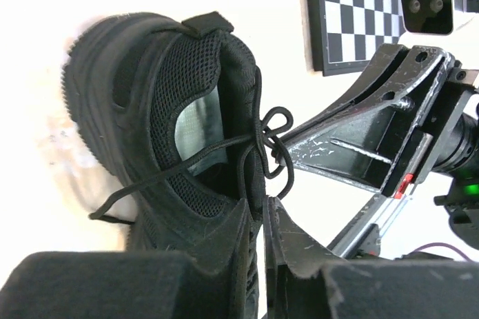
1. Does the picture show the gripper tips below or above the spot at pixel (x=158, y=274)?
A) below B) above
B
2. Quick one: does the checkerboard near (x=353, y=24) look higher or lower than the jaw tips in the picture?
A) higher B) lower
A
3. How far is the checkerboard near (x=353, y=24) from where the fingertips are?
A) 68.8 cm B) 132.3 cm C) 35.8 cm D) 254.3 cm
C
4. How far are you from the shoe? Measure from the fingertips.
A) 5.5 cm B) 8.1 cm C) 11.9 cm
B
